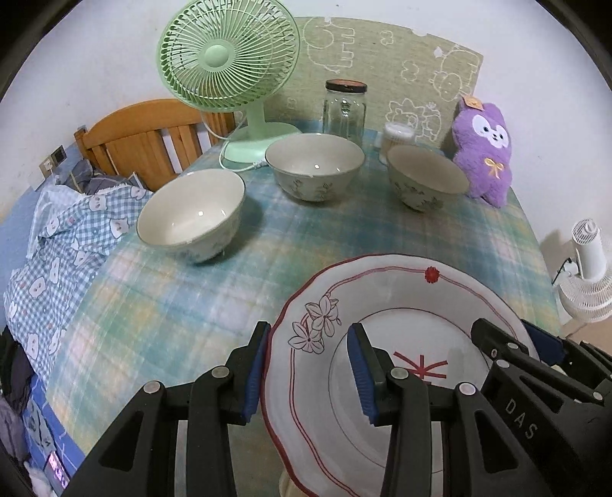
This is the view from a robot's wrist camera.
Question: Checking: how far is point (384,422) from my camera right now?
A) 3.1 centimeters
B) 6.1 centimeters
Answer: B)

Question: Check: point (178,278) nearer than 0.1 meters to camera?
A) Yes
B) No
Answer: B)

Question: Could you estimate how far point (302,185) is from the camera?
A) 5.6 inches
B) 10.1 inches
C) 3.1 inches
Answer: B)

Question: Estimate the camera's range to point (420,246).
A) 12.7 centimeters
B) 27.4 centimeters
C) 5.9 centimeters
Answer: B)

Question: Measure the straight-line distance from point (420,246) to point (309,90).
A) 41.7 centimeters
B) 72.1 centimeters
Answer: A)

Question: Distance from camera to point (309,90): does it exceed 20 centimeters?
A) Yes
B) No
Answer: A)

